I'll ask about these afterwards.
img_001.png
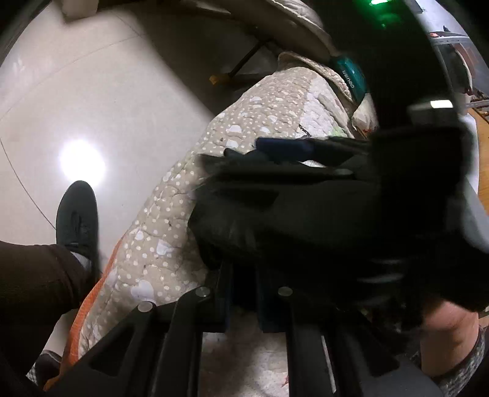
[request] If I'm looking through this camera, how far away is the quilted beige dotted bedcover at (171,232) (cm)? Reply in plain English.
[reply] 13 centimetres from the camera.
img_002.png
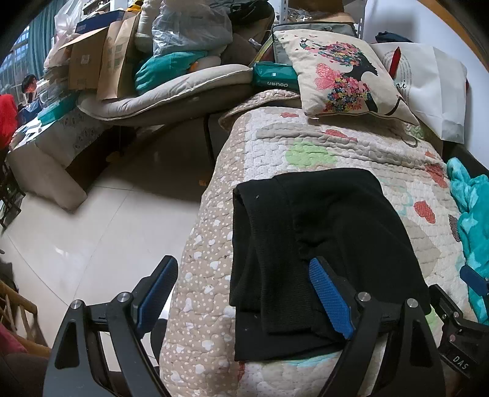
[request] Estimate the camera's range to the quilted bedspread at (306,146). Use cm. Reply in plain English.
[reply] The depth is 33 centimetres.
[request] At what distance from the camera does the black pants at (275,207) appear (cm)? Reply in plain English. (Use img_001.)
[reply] The black pants at (275,207) sits about 10 centimetres away.
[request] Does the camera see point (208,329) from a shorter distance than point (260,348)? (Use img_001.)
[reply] yes
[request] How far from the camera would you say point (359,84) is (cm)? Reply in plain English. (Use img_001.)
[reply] It's roughly 40 centimetres from the lens.
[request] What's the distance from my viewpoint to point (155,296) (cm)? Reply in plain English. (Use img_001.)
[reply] About 11 centimetres from the camera.
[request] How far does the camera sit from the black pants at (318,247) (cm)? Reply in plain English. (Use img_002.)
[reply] About 14 centimetres.
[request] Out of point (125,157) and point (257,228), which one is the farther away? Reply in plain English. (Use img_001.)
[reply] Point (125,157), it's more distant.
